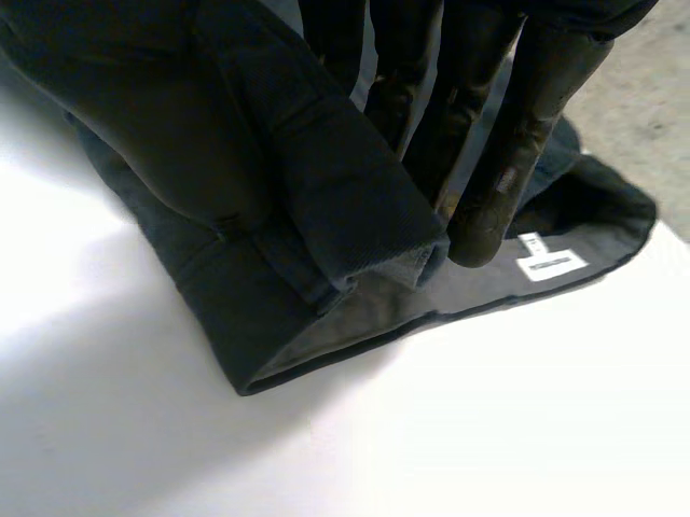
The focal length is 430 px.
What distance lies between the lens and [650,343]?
28.3cm

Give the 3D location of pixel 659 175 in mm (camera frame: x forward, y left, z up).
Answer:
(571, -432, 109)

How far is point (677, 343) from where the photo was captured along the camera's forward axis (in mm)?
307

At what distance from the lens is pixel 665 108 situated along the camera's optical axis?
1.804 ft

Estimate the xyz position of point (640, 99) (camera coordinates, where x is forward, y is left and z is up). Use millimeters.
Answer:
(564, -402, 209)

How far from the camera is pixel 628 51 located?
560mm

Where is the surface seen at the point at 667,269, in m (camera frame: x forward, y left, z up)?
(0.428, -0.332, -0.015)

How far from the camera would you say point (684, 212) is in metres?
0.564

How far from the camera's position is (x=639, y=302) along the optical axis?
318 millimetres

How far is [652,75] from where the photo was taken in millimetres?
550

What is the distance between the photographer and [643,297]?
1.078 feet

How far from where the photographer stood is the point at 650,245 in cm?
45.9
